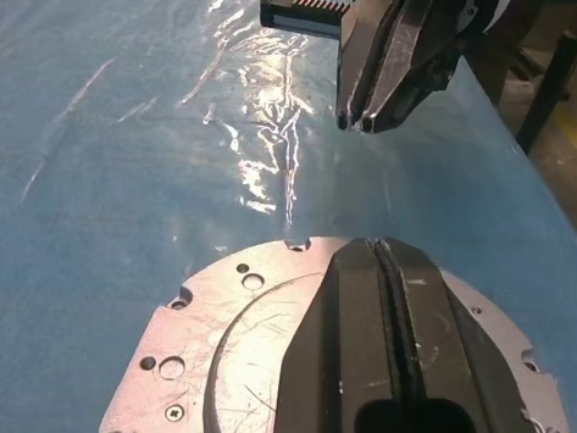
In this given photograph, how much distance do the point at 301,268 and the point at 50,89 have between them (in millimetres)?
193

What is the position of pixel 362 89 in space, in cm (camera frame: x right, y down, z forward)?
(2.2, -3.7, 13.8)

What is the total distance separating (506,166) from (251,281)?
16.3 centimetres

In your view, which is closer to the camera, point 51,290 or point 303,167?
point 51,290

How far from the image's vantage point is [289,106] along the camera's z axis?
0.261 metres

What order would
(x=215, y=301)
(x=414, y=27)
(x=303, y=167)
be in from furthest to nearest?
(x=303, y=167) → (x=414, y=27) → (x=215, y=301)

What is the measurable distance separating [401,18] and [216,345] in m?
0.113

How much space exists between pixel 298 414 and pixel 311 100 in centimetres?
22.5

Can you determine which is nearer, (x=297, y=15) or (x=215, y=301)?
(x=215, y=301)

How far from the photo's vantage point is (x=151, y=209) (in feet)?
0.633

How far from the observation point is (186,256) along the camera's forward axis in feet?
0.576

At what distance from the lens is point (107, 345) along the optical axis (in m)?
0.147

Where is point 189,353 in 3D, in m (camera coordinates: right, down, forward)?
(-0.022, 0.031, 0.111)

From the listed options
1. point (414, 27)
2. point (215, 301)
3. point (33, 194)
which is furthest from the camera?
point (33, 194)

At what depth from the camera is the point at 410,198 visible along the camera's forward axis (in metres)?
0.208

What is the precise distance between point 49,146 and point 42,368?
0.114 metres

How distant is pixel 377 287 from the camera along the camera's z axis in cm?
7.6

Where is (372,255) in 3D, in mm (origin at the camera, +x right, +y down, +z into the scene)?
(16, 7, 89)

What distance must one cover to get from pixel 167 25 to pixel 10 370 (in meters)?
0.256

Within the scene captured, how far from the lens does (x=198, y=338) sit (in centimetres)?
11.4

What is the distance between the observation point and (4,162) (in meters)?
0.208

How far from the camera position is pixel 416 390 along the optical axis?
0.060 m

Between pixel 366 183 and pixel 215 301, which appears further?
pixel 366 183
